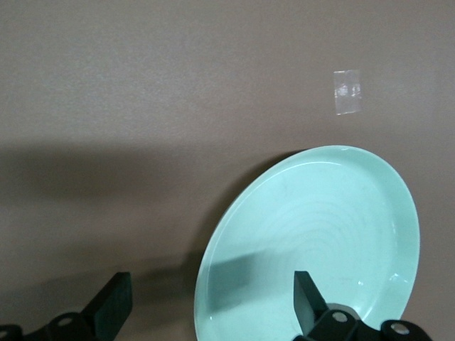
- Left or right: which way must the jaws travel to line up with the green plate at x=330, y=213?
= right
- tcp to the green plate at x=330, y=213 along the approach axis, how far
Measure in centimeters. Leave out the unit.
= 3.9
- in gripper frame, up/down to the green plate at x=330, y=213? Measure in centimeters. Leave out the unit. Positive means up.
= 3.0
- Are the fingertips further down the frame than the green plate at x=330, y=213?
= yes
